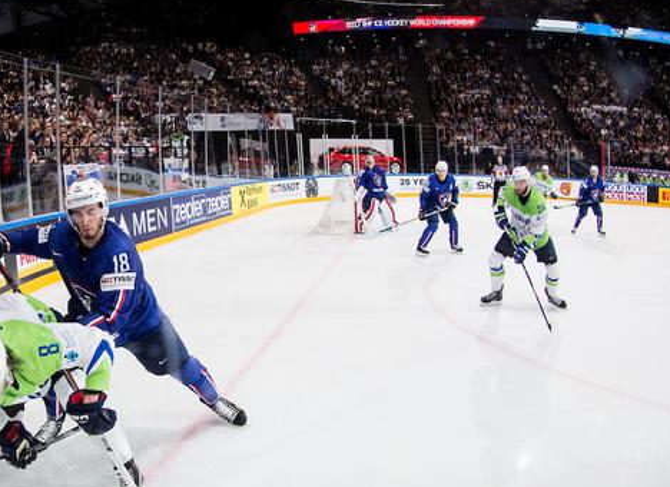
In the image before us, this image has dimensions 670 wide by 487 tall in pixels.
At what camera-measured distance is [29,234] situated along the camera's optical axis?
11.6 ft

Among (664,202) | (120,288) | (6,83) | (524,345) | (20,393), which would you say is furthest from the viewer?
(664,202)

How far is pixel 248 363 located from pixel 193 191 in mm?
8441

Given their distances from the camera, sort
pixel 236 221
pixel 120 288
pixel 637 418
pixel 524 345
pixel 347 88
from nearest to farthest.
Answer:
pixel 120 288, pixel 637 418, pixel 524 345, pixel 236 221, pixel 347 88

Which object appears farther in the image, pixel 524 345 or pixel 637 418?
pixel 524 345

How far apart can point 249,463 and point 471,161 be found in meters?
21.0

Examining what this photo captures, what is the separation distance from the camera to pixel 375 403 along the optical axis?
436cm

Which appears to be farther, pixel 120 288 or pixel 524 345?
pixel 524 345

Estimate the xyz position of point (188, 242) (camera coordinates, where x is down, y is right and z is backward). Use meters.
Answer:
(-0.01, -2.86, -11.68)

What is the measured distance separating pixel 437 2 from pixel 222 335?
29.0 meters

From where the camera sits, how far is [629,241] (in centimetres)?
1234

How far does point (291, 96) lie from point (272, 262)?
18.2m

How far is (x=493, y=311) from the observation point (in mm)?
6812

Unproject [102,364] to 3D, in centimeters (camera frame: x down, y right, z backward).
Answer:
(53, -101, -262)

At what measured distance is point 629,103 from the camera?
1171 inches

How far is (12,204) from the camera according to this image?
7625 millimetres

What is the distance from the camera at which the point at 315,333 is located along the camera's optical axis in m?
6.06

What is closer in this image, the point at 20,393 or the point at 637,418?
the point at 20,393

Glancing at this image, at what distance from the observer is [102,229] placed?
3.23 m

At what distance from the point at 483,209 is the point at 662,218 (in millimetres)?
5028

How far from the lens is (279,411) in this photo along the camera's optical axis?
420cm

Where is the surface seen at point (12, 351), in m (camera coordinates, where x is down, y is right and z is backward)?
(0.45, -1.35, -2.51)

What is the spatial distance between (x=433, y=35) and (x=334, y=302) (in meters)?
27.5
